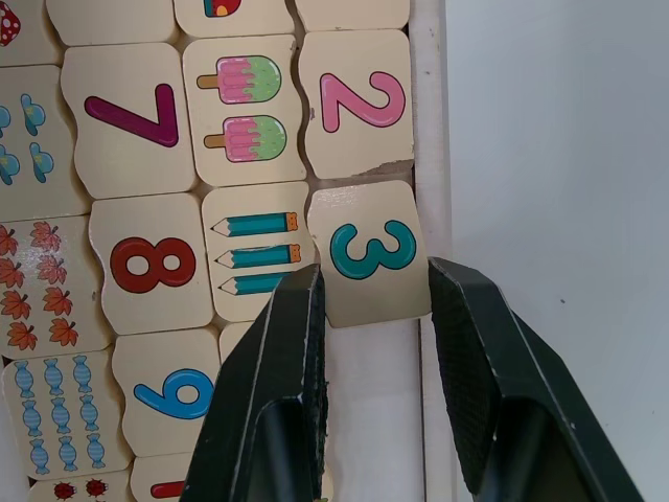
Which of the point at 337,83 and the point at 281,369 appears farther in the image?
the point at 337,83

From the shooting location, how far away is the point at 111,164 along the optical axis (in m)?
0.099

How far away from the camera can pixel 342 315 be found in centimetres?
9.9

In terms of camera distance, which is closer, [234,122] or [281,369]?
[281,369]

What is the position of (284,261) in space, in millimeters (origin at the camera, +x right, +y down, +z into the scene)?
(-13, 4, 106)

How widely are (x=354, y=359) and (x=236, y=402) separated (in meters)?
0.059

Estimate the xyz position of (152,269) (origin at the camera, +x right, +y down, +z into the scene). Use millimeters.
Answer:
(-47, 5, 104)

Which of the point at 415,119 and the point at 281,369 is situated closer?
the point at 281,369

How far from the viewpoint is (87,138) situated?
98mm

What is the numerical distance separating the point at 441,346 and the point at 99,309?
0.087 m

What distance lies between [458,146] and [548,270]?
4.5 cm

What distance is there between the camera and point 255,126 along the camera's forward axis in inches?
3.94

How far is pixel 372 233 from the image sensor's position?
3.96 inches

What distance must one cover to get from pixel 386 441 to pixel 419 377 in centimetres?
2.3

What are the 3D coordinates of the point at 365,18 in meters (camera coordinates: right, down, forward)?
(0.007, -0.055, 0.097)

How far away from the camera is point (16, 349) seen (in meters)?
0.107

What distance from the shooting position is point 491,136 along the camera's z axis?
108 mm

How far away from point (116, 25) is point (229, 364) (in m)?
0.083

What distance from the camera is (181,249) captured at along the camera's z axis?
4.10 inches

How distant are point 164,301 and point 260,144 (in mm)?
48

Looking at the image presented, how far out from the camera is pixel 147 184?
3.96 inches
